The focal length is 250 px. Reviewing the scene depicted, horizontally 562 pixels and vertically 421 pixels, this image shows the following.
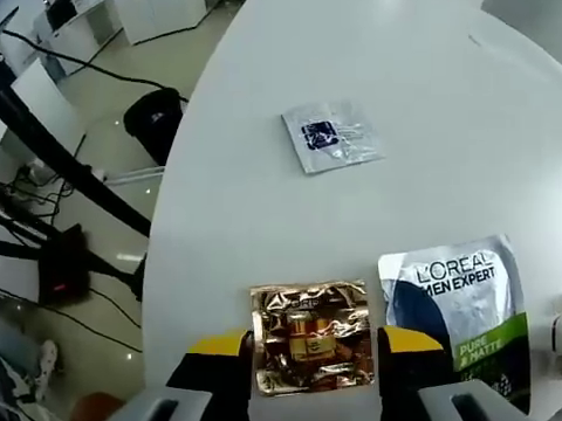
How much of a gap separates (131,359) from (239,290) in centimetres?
101.3

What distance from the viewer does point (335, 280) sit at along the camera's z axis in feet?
0.43

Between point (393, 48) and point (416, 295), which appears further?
point (393, 48)

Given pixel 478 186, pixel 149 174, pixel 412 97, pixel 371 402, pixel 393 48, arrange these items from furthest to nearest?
pixel 149 174, pixel 393 48, pixel 412 97, pixel 478 186, pixel 371 402

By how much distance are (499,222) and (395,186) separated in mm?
97

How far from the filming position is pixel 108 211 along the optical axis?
14.50 inches

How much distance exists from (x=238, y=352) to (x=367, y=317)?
7.3 centimetres

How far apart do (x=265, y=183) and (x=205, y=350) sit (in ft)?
0.35

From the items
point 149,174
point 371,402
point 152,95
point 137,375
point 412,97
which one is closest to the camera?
point 371,402

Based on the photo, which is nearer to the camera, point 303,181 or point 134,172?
point 303,181

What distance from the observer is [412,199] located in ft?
0.49

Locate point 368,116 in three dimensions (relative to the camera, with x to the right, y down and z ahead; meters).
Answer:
(0.069, -0.078, 0.183)

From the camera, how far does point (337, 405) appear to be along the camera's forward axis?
10.2 centimetres

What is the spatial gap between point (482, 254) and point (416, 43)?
295mm

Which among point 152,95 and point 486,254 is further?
point 152,95

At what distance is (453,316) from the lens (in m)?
0.11

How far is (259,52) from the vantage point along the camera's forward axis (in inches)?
9.26

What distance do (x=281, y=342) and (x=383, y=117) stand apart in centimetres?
18.1

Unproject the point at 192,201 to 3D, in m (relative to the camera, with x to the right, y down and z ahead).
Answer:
(-0.060, -0.006, 0.159)

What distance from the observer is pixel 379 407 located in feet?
0.32

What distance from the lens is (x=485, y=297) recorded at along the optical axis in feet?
0.38

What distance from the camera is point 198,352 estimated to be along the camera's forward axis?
8.3 cm

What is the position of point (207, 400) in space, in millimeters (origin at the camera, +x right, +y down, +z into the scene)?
(-24, 56, 55)
